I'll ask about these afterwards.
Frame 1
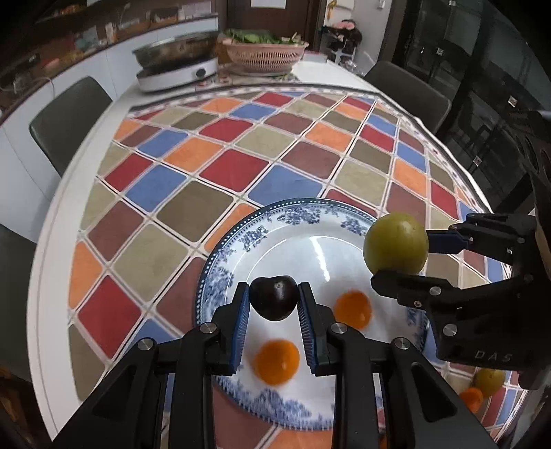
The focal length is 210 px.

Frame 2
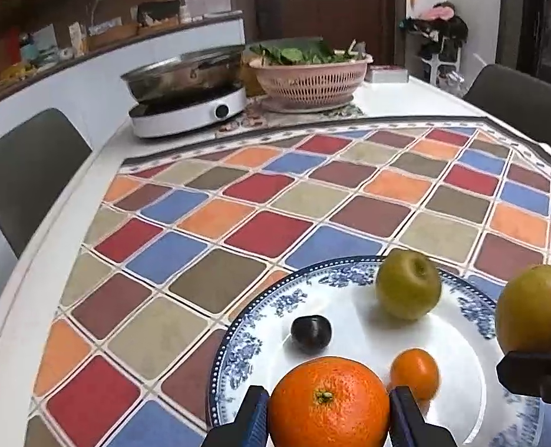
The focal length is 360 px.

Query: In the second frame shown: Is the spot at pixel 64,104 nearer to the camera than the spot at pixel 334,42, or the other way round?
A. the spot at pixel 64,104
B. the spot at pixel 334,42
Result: A
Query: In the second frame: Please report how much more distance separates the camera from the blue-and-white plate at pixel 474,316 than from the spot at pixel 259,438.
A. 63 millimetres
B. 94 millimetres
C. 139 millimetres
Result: C
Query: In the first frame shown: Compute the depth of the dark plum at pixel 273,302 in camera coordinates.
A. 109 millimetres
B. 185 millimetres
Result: A
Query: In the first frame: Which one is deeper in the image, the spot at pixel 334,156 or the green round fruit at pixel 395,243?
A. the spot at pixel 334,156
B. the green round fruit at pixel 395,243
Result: A
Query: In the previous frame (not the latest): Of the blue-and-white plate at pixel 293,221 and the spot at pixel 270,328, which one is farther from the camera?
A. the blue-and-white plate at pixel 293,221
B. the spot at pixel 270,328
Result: A
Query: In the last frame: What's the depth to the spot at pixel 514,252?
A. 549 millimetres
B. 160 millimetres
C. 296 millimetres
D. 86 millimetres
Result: C
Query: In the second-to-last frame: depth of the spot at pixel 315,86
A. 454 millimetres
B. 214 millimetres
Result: A
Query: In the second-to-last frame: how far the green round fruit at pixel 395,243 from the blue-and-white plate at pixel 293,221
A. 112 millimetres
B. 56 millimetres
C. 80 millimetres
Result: A
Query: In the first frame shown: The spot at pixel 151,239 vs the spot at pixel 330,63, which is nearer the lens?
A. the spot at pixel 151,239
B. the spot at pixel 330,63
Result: A
